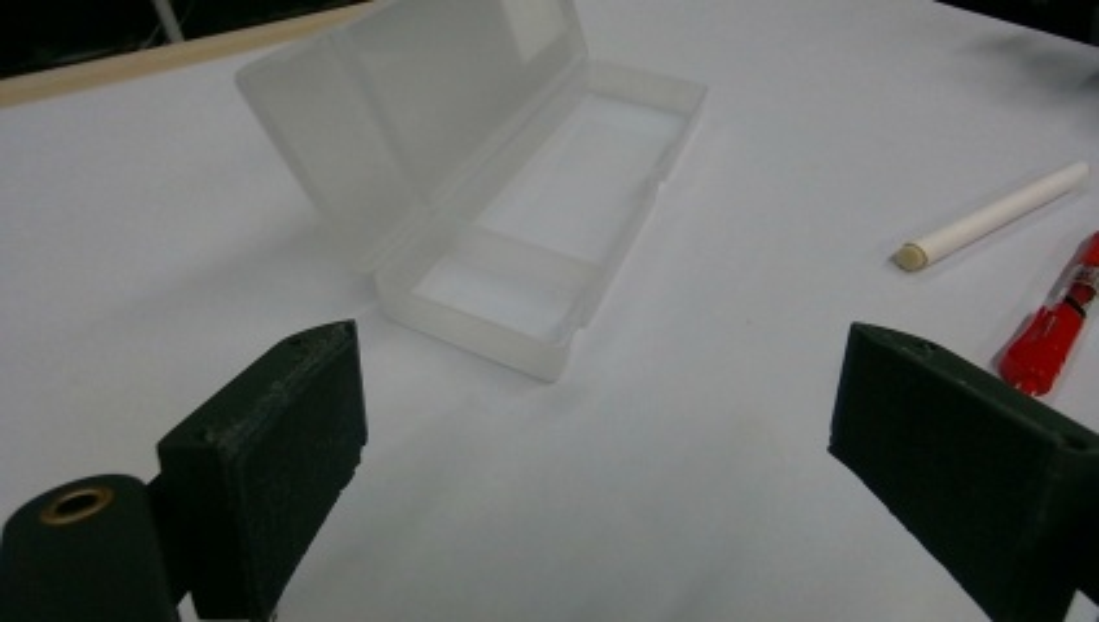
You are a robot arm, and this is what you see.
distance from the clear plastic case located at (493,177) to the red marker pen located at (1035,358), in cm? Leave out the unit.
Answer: 22.4
